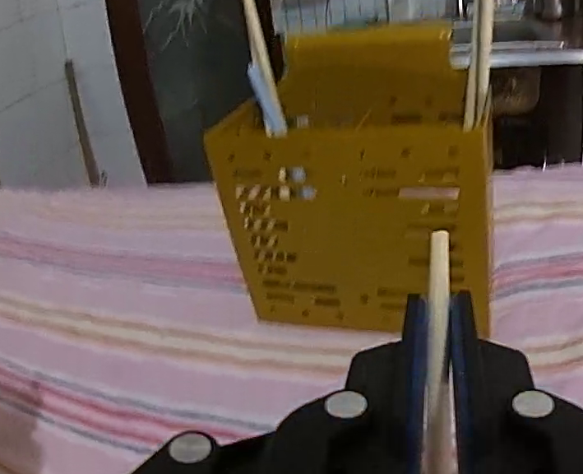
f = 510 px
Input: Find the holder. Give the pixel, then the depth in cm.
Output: column 352, row 235, 27.2 cm
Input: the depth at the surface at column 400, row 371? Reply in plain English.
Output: 8.6 cm, roughly.
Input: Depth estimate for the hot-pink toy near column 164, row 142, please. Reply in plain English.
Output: No hot-pink toy in view, so I can't say.
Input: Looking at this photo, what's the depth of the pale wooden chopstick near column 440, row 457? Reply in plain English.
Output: 10.3 cm or so.
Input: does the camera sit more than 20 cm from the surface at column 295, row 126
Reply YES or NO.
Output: YES
